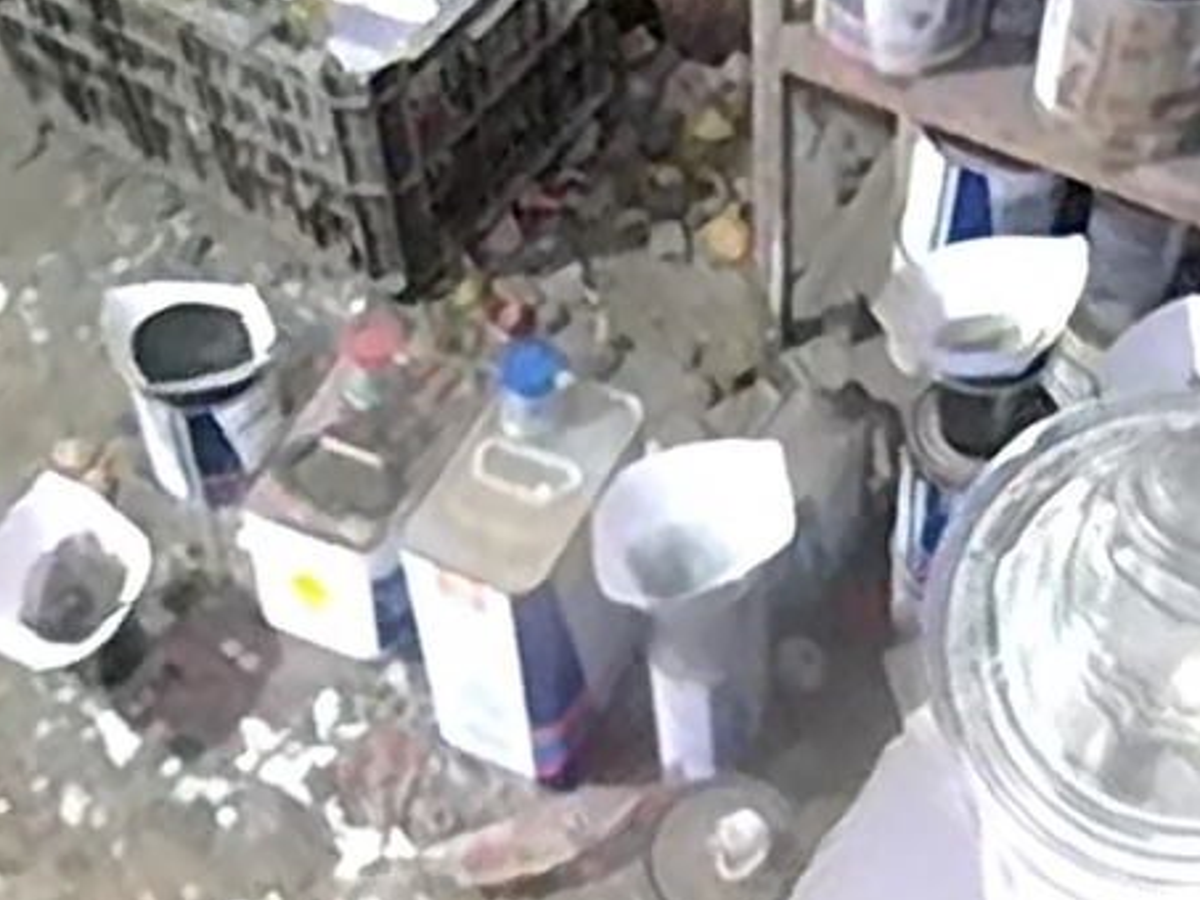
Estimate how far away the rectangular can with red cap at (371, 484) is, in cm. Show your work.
Endpoints: (395, 317), (298, 640)
Real span ≈ 24.6 cm
Apparent span = √((395 − 298)² + (640 − 317)²) = 337 px
Focal length ≈ 1940 px
Depth = focal length × real span / apparent span = 1940 × 24.6 / 337 = 141.6 cm
